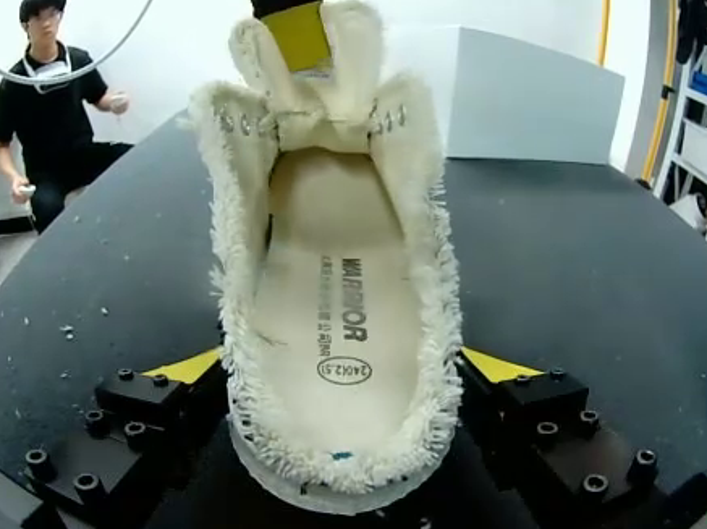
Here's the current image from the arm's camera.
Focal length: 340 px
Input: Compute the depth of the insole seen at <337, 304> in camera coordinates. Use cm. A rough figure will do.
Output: approximately 13 cm
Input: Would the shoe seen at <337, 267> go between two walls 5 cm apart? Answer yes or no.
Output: no
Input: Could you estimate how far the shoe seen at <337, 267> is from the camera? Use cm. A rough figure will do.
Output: approximately 14 cm
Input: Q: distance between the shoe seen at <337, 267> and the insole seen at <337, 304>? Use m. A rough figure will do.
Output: approximately 0.02 m
